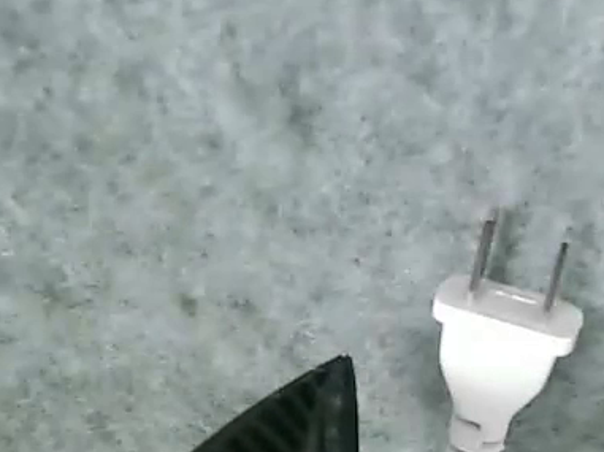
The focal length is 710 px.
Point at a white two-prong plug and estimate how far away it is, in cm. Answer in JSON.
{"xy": [504, 335], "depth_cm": 12.0}
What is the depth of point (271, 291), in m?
0.139
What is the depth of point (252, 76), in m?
0.120
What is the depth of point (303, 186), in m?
0.128
